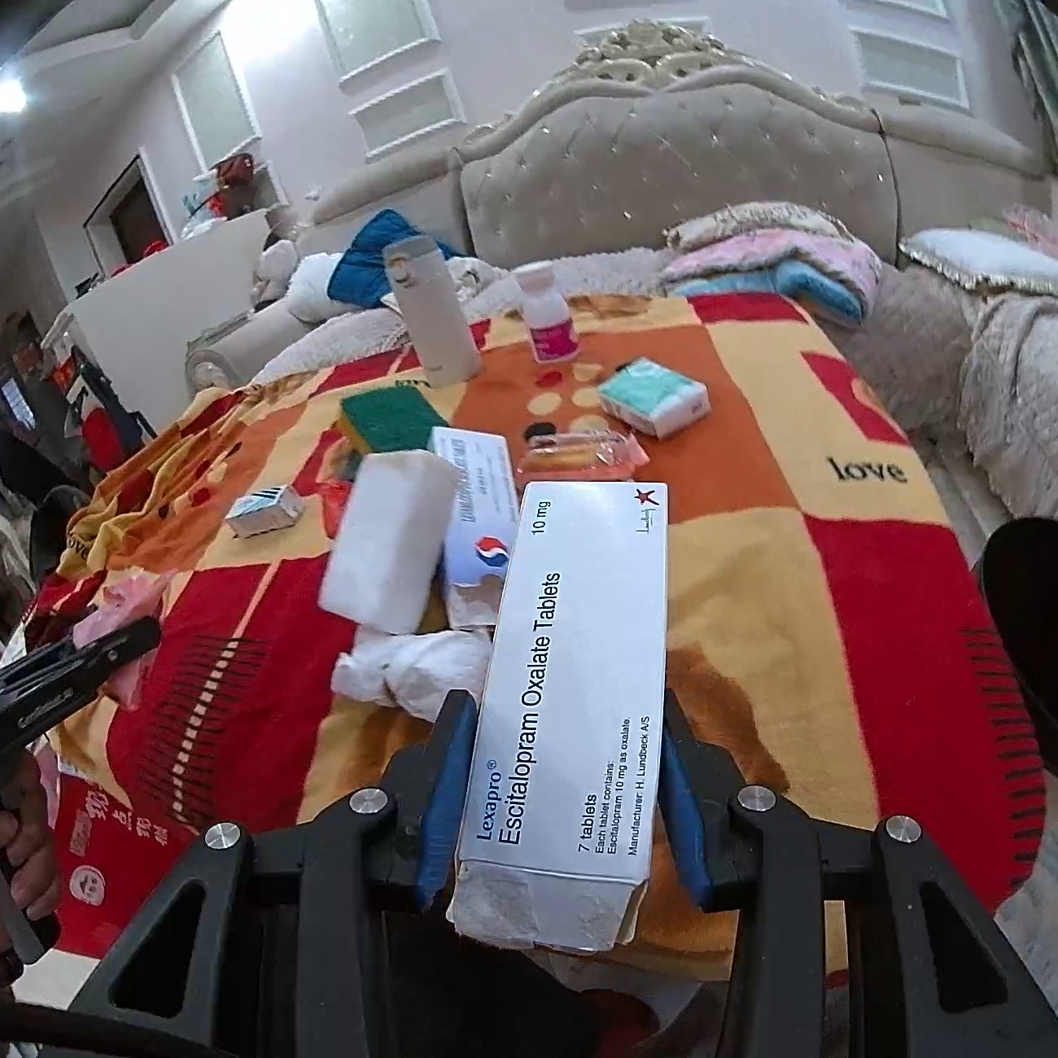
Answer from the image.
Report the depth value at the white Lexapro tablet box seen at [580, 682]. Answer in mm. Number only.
109

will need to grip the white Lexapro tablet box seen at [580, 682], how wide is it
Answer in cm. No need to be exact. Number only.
4

